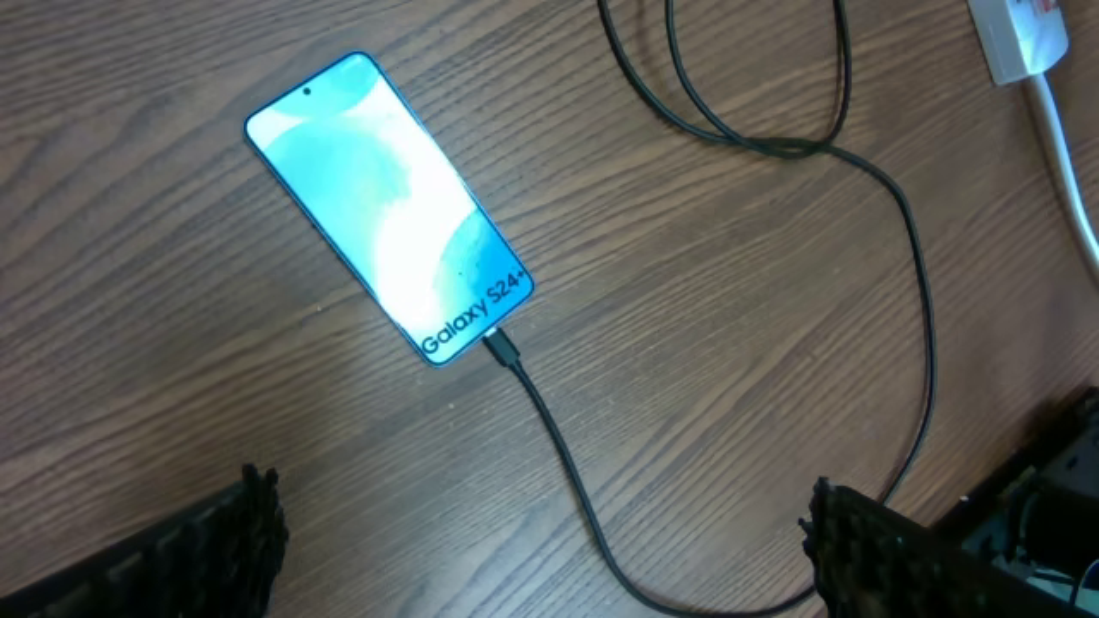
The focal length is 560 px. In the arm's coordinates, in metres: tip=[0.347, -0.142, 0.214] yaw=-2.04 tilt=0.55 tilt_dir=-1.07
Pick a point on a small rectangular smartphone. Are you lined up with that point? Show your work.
Small rectangular smartphone: at (340, 139)
Where the gripper would land: (417, 366)
Offset right in the image ≈ -0.040 m
Offset up in the image ≈ 0.117 m
Image right, in the arm's axes = (cos(yaw), sin(yaw)) = (cos(-2.04), sin(-2.04)) = (-0.452, -0.892)
Image up, in the arm's axes = (-sin(yaw), cos(yaw)) = (0.892, -0.452)
Move = offset right · image right + offset up · image up = -0.040 · (-0.452, -0.892) + 0.117 · (0.892, -0.452) = (0.122, -0.017) m
New position = tip + move = (0.347, -0.142) + (0.122, -0.017) = (0.469, -0.159) m
Distance to move = √(0.122² + (-0.017)²) = 0.123 m
Lined up (within 0.02 m)? 0.123 ≥ 0.02, so no
